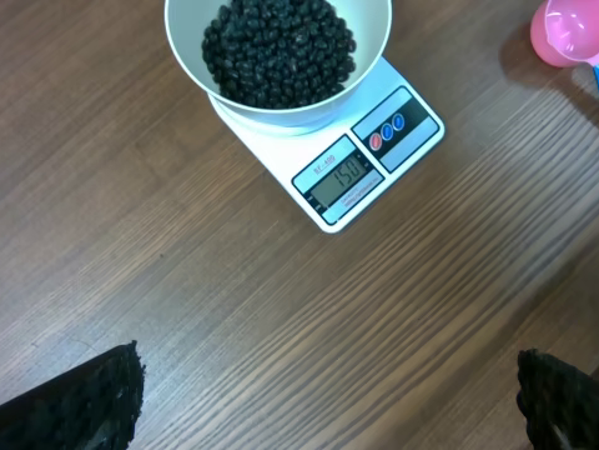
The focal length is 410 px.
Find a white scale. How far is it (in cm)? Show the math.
Location: (336, 164)
Edges: (270, 171), (389, 64)
Size in the image = sqrt((389 - 270)**2 + (171 - 64)**2) = 160 px
True size ~ 15.0 cm
Distance = focal length * true size / size in the image = 410 * 15.0 / 160 = 38.4 cm
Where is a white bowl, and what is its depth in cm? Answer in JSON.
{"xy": [372, 24], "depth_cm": 32.9}
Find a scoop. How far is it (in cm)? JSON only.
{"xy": [572, 23], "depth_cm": 38.5}
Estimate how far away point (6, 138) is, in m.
0.38
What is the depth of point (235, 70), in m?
0.34
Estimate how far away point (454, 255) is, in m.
0.38
